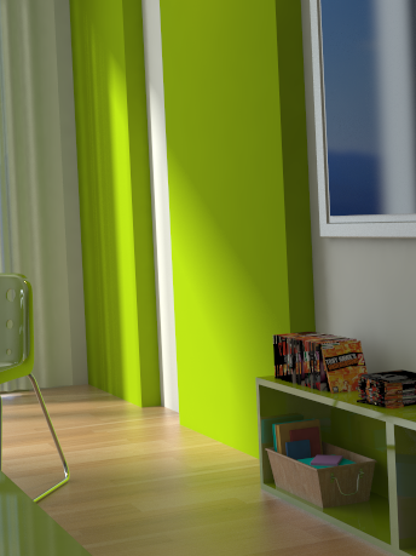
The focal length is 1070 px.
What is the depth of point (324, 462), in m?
3.395
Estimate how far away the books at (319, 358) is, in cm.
344.4
